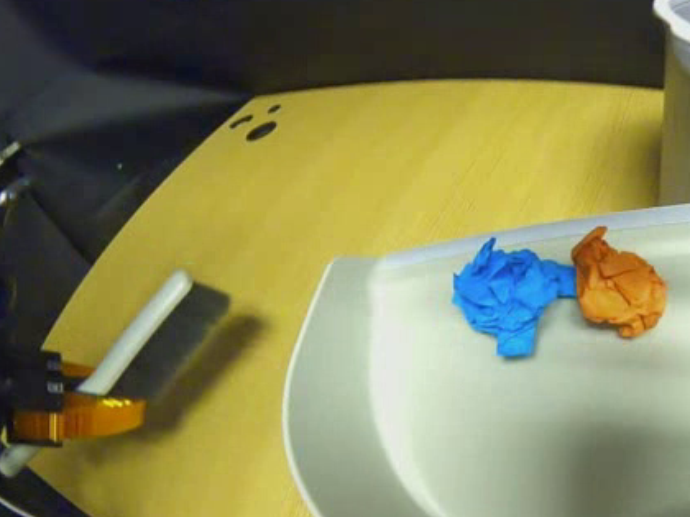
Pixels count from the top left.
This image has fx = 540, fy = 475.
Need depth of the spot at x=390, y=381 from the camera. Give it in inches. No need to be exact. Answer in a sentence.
The range from the camera to the spot at x=390, y=381 is 7 inches.
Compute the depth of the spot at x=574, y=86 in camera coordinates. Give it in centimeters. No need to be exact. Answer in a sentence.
The distance between the lens and the spot at x=574, y=86 is 54 centimeters.
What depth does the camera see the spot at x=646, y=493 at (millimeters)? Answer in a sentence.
In this image, the depth of the spot at x=646, y=493 is roughly 102 millimeters.
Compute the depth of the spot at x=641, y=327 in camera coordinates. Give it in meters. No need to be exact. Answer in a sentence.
The spot at x=641, y=327 is at a depth of 0.13 meters.
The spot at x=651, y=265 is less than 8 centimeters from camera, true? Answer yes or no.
No
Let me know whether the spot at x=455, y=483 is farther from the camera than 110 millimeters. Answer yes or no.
Yes
